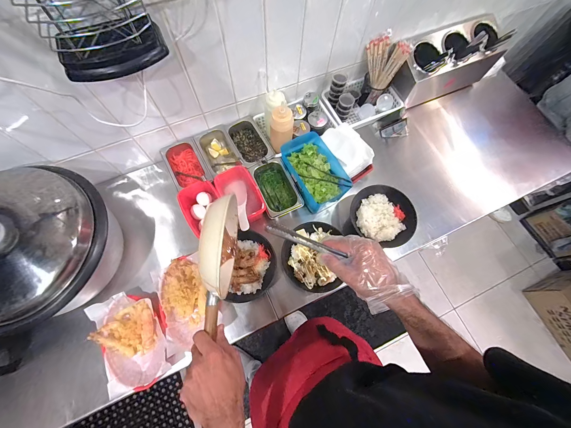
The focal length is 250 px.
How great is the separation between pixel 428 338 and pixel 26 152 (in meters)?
0.956

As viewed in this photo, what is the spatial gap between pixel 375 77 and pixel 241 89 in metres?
0.457

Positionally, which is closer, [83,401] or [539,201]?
[83,401]

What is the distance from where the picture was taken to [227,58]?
0.603m

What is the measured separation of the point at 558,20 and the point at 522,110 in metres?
0.612

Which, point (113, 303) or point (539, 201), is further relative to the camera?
point (539, 201)

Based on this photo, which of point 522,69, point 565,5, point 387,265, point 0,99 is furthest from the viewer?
point 522,69

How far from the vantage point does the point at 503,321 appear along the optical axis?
151.9 centimetres

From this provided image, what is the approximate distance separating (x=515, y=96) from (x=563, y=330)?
1333 millimetres

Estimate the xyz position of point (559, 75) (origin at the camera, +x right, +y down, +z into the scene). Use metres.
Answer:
(1.494, -0.760, 1.349)

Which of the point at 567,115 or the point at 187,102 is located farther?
the point at 567,115

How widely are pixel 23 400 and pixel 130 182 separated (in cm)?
59.7

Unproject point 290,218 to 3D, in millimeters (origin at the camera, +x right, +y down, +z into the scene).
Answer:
(17, 15, 788)

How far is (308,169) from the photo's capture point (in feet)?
2.415

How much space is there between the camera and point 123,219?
77.0 cm

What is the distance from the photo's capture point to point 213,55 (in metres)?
0.580

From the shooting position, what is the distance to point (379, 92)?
84.3cm

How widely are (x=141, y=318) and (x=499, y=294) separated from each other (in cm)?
194.9

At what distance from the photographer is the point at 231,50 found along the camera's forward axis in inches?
23.23

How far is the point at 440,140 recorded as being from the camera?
2.112 metres

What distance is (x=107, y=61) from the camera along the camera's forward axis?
1.367ft

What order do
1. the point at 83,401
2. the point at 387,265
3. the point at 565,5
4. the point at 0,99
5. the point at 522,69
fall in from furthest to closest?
the point at 522,69
the point at 565,5
the point at 83,401
the point at 0,99
the point at 387,265

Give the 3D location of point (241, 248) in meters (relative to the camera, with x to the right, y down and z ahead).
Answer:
(-0.118, 0.095, 0.669)
